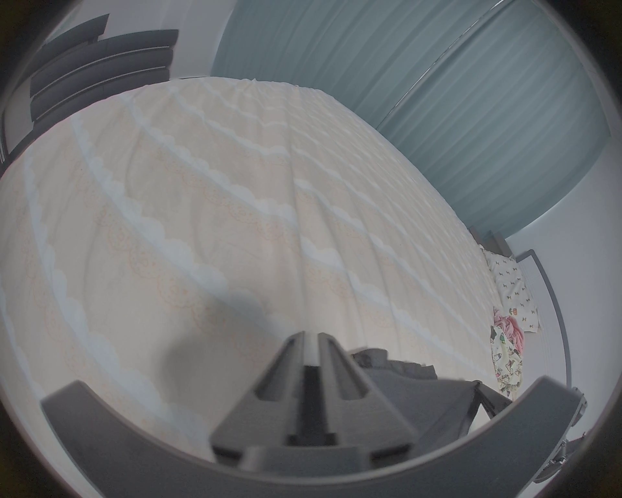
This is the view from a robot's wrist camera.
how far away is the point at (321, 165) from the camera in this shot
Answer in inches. The camera is 9.0 inches from the point at (321, 165).
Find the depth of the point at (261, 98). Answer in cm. 26.8 centimeters or so.
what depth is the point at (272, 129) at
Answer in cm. It's 21.2 centimeters away.
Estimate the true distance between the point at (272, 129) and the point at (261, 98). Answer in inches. My estimate is 6.1 inches.
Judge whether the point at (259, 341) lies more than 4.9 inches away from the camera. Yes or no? No
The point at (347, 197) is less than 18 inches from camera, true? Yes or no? Yes
